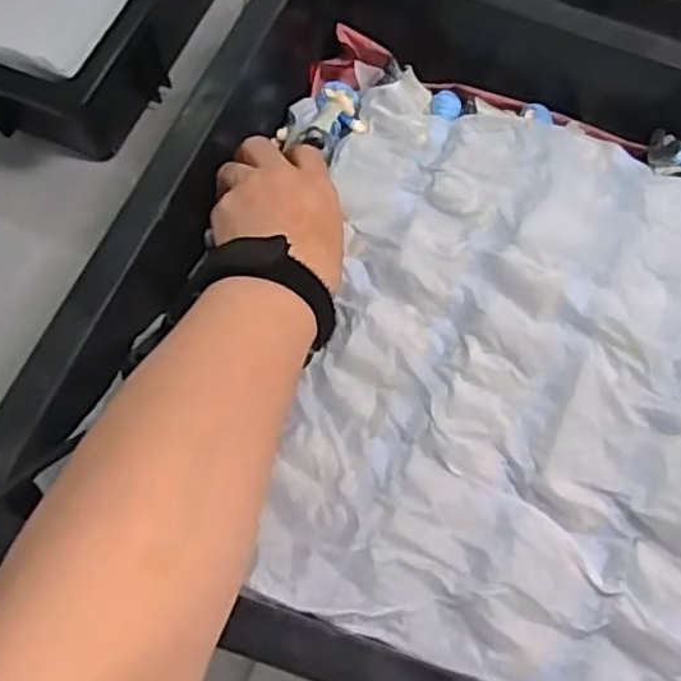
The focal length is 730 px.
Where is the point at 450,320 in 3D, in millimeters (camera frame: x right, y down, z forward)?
(68, -13, 436)

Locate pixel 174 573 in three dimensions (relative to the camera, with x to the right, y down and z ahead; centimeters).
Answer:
(-4.6, 6.6, 22.6)

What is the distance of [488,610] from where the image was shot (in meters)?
0.368

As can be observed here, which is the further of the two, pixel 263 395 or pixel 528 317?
pixel 528 317

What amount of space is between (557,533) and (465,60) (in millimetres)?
330

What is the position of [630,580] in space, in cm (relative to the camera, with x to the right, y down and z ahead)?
(15.4, 12.6, 37.7)

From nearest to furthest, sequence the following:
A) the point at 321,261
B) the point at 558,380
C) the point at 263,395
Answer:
the point at 263,395
the point at 321,261
the point at 558,380

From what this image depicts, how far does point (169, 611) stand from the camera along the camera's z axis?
222 mm

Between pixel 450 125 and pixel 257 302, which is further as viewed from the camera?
pixel 450 125

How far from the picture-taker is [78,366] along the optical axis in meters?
0.375

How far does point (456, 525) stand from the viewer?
0.387 m

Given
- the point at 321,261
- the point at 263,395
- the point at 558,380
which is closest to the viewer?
the point at 263,395

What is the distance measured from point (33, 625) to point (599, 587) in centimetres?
28.3

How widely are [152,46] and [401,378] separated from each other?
0.986 feet

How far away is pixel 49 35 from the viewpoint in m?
0.634

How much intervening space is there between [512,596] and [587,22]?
337 millimetres

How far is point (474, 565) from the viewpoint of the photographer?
379 millimetres

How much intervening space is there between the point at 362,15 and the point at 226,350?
328mm

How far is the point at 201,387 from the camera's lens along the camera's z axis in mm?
266

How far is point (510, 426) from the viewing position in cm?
41.0

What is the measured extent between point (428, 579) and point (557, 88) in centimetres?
34.1

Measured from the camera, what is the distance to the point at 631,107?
48.9 centimetres

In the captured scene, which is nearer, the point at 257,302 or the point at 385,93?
the point at 257,302
